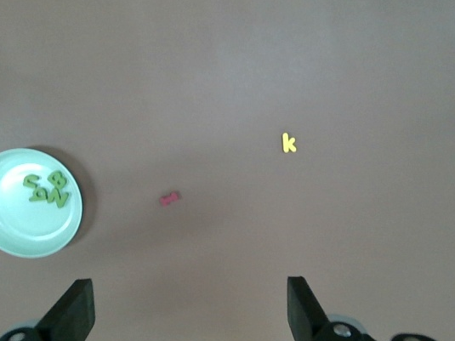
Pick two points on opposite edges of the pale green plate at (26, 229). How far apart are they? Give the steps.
Real size ≈ 20.0 cm
Edges: (26, 149), (26, 257)
Apparent size = 257 - 149 = 108 px
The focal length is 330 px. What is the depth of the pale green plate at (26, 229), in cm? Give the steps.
Distance = focal length * real size / apparent size = 330 * 20.0 / 108 = 61.1 cm
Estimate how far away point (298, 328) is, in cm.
12.9
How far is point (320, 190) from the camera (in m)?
0.598
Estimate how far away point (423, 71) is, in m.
0.564
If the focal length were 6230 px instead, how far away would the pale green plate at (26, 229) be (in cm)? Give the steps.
Distance = focal length * real size / apparent size = 6230 * 20.0 / 108 = 1153.7 cm
